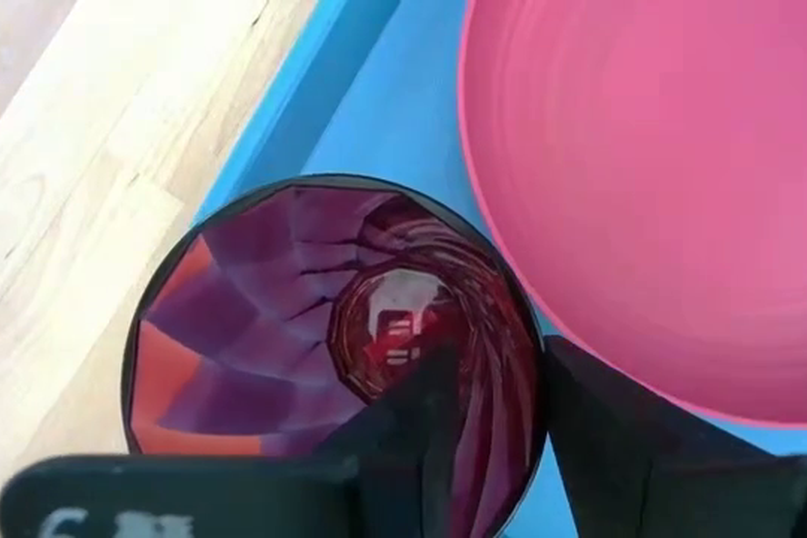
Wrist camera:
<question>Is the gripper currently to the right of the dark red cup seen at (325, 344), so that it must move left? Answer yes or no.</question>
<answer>Yes.</answer>
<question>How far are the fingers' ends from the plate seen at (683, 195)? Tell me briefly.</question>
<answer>The Euclidean distance from the gripper fingertips to the plate seen at (683, 195) is 14.9 cm.</answer>
